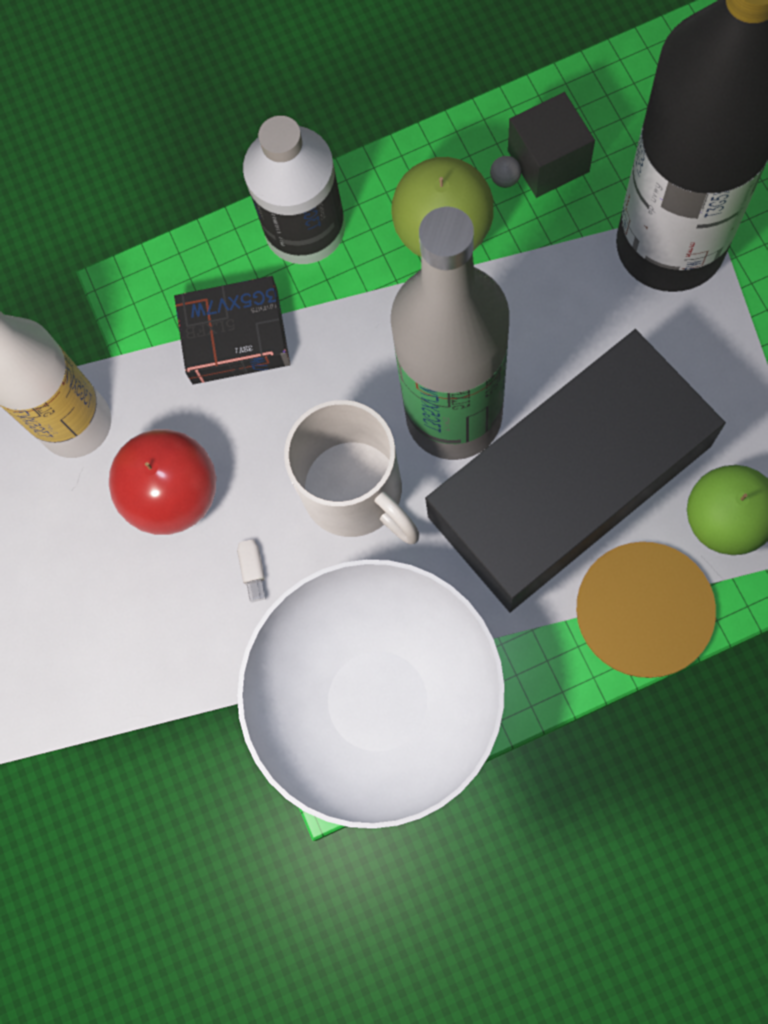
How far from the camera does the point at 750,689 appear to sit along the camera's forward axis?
155.3 centimetres

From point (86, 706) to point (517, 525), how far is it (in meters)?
0.350

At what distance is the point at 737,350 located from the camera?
95.6 cm

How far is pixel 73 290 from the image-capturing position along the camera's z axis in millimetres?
1761

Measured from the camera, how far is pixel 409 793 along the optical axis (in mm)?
861

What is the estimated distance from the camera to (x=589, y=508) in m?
0.872

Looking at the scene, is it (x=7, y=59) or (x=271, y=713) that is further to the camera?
(x=7, y=59)

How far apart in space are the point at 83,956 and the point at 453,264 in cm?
117.2

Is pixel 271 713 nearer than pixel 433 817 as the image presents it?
Yes

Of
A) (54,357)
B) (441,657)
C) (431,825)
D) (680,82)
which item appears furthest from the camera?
(431,825)

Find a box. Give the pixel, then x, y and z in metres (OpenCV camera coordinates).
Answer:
[573,469], at (0.136, -0.031, 0.880)

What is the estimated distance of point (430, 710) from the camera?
897 mm

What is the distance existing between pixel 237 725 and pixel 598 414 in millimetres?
853

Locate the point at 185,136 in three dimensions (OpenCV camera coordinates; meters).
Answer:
(-0.294, -0.556, 1.813)

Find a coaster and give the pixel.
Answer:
[645, 609]

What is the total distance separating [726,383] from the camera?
3.116 ft

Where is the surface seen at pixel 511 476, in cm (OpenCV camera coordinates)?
(9.2, -2.6, 88.1)

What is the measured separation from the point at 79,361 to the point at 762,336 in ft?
3.494

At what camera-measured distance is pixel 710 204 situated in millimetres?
837
